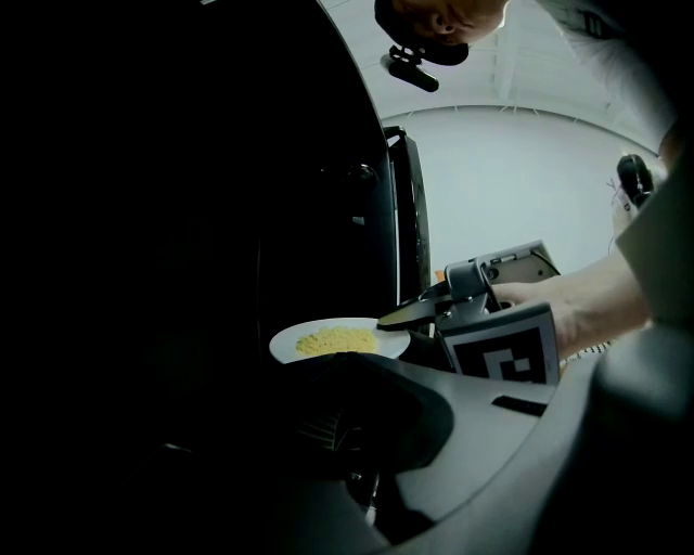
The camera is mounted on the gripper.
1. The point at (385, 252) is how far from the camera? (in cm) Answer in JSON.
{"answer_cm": 25}
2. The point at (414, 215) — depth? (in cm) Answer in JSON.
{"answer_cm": 25}
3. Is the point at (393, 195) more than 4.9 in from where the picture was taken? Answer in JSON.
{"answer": true}
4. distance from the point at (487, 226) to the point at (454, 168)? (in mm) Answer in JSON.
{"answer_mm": 634}
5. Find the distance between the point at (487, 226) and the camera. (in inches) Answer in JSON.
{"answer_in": 44}
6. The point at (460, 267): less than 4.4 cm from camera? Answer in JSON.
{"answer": false}
